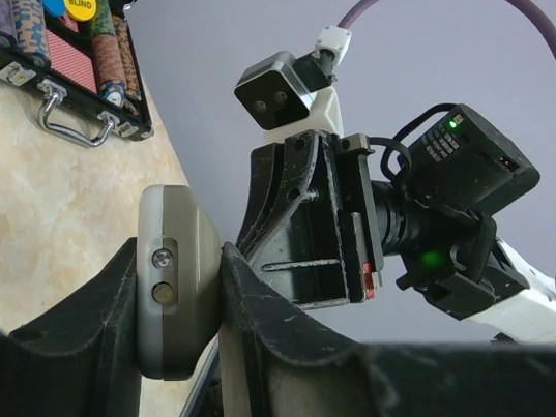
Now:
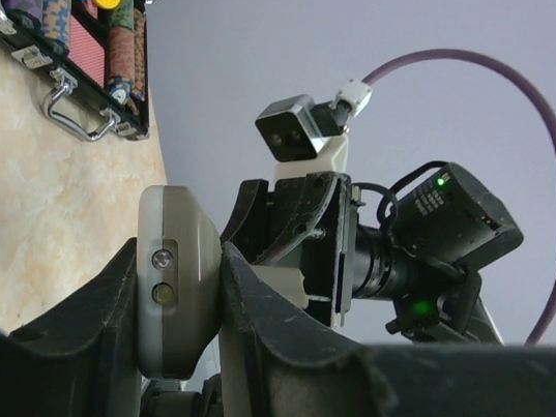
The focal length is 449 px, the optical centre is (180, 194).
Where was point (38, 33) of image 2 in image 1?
[16, 49]
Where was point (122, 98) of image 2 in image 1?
[118, 101]
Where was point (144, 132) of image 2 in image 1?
[147, 130]
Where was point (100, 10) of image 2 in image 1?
[79, 23]
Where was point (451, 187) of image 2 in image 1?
moved
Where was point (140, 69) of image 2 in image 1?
[130, 71]
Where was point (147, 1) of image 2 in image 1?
[125, 7]
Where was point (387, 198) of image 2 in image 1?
moved
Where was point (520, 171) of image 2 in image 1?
[545, 81]
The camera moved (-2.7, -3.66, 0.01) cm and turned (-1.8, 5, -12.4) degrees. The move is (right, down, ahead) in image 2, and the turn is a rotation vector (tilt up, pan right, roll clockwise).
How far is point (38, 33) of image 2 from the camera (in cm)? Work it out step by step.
Same point in image 1: (16, 49)
Lens distortion: small
Without the rotation = (16, 49) rotated by (1.8, -5, 12.4) degrees = (7, -10)
Parallax in y = -10 - 33 = -43 px
Pixels from centre = -10 - 194 = -204 px
Depth = (focal length * move down - pixels from centre * move ahead) / parallax = (449 * (-3.66) - (-204) * 0.01) / (-43) = (-1643.34 - (-2.04)) / (-43) = -1641.3 / (-43) = 38.2 cm
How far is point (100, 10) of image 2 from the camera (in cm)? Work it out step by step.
Same point in image 1: (79, 23)
Lens distortion: small
Without the rotation = (79, 23) rotated by (1.8, -5, 12.4) degrees = (78, -20)
Parallax in y = -20 - 10 = -30 px
Pixels from centre = -20 - 194 = -214 px
Depth = (focal length * move down - pixels from centre * move ahead) / parallax = (449 * (-3.66) - (-214) * 0.01) / (-30) = (-1643.34 - (-2.14)) / (-30) = -1641.2 / (-30) = 54.7 cm
